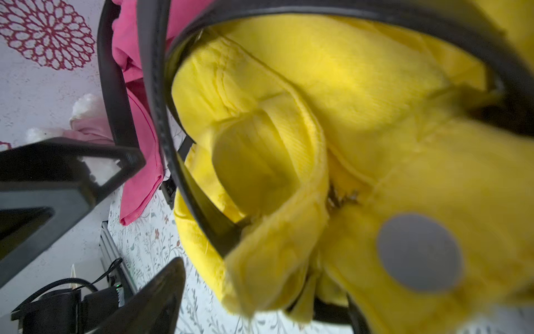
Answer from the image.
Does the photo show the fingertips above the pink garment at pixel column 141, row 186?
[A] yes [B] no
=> B
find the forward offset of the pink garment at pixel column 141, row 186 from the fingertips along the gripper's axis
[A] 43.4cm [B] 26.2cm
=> B
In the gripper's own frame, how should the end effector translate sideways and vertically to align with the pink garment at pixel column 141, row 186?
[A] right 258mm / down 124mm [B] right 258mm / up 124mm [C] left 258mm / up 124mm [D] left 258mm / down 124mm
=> D
